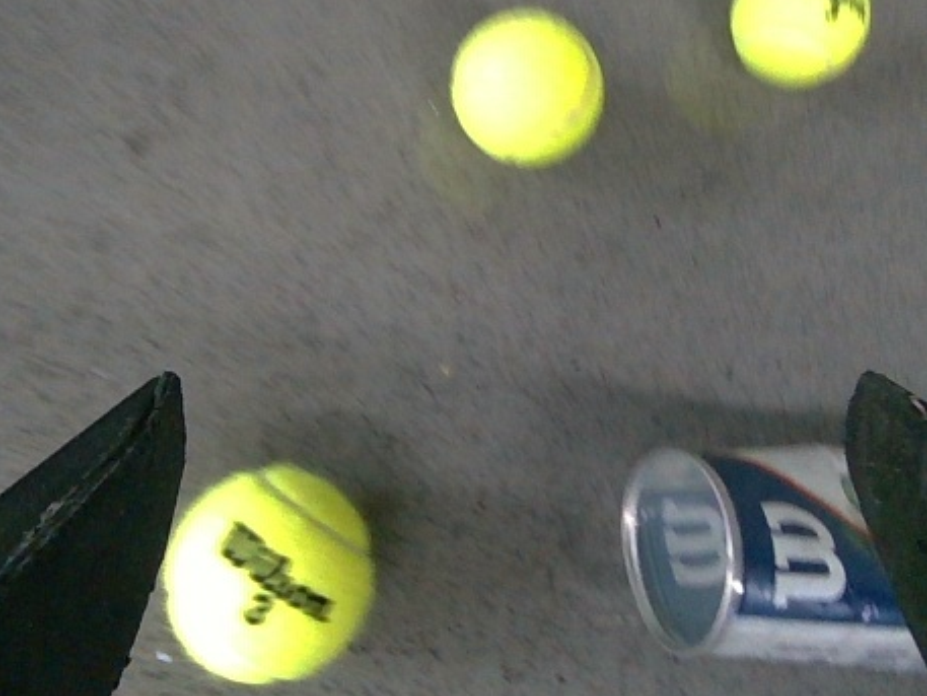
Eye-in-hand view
(1) Are my jaws positioned on the left of the can near x=751, y=561? Return a boolean.
Solution: True
(2) The yellow Wilson ball near x=268, y=579 is where the can near x=751, y=561 has to end up. Which way does it move, left or right?
Solution: Left.
